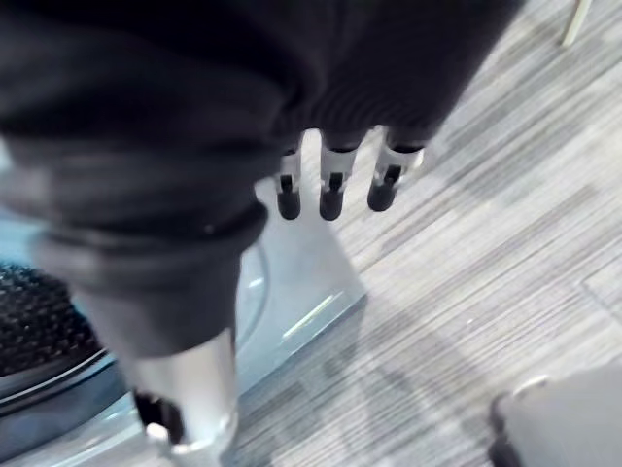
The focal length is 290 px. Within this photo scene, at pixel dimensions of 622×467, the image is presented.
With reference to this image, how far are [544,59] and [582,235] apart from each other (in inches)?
13.82

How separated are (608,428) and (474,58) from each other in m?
0.56

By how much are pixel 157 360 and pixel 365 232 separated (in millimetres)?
514

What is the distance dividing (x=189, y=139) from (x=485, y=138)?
63.9 cm

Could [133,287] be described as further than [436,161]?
No

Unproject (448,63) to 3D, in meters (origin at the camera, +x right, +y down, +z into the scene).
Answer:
(0.030, -0.037, 0.061)

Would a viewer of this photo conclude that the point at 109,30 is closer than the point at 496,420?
Yes

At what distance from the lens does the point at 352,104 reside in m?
0.06

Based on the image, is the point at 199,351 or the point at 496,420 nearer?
the point at 199,351

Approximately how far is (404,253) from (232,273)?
498 mm

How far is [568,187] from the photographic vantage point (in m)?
0.48

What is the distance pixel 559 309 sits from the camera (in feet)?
1.44

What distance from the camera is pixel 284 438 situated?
0.50 metres

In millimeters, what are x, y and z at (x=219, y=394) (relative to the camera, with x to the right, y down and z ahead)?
(-29, 53, 104)

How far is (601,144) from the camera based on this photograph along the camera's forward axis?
1.589 feet

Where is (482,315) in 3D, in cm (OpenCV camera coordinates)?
(28.5, 11.2, 46.7)

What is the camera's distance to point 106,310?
0.212 feet

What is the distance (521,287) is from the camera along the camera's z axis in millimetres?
462

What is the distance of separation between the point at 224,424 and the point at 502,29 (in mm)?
154

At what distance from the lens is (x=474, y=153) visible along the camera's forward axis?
546mm

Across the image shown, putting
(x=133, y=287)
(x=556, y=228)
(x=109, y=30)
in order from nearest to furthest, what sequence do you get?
1. (x=109, y=30)
2. (x=133, y=287)
3. (x=556, y=228)

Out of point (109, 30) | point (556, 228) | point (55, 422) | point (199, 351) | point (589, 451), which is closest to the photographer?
point (109, 30)

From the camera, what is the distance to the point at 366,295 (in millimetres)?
529
